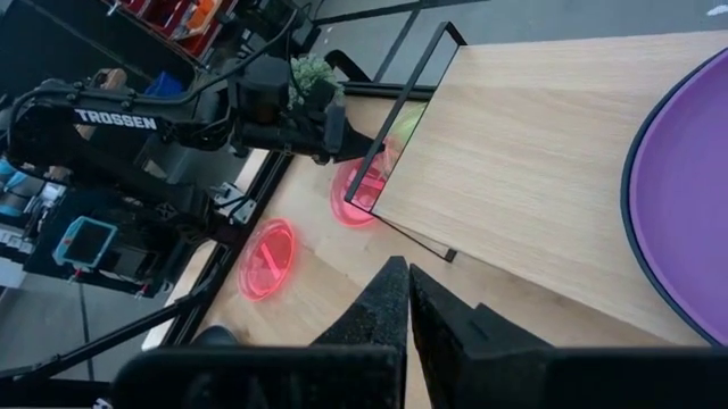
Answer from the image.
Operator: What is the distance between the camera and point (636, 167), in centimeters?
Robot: 20.1 centimeters
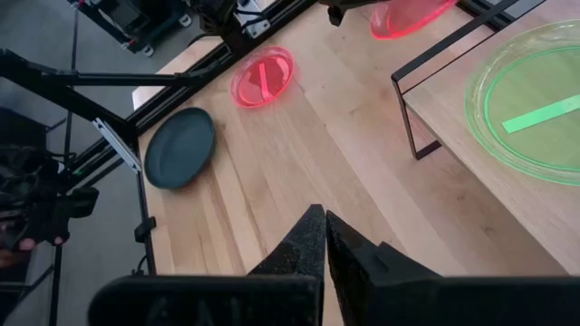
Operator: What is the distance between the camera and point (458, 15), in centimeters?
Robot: 48.8 centimeters
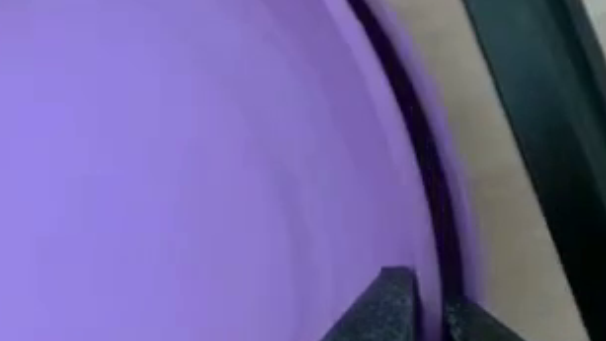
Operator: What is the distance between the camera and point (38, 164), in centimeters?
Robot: 16.0 centimeters
